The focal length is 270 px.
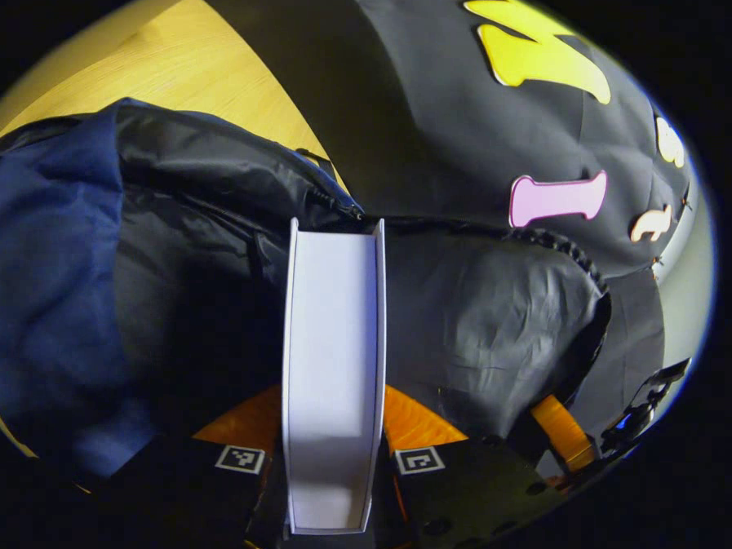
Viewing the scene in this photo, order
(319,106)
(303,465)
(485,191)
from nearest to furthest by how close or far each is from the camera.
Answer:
(303,465) < (319,106) < (485,191)

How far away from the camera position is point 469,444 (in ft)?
0.218

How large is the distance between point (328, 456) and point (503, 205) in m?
0.581

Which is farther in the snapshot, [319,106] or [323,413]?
[319,106]

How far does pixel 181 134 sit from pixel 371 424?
0.567 feet

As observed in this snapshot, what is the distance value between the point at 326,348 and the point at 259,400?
5.4cm

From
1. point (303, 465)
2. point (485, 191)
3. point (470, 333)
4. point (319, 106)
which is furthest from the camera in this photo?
point (485, 191)

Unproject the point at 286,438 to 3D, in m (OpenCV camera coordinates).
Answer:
(-0.027, 0.069, 0.074)

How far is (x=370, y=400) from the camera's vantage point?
0.274ft

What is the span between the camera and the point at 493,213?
52.7cm

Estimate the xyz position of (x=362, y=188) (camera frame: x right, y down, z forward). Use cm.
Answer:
(-0.3, -22.0, 55.6)

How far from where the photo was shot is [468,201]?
0.517 metres

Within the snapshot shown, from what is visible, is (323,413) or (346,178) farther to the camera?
(346,178)

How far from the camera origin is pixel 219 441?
0.061 m

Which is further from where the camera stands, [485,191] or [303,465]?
[485,191]

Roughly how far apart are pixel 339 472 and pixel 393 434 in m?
0.030

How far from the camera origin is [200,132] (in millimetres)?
95

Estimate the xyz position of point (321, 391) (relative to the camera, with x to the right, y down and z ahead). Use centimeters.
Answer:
(-1.5, 4.7, 8.3)

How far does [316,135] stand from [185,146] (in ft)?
1.280

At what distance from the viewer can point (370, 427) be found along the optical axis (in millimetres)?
81

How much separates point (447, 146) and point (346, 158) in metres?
0.200

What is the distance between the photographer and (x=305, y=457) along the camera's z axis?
74 mm

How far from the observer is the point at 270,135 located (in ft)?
0.927
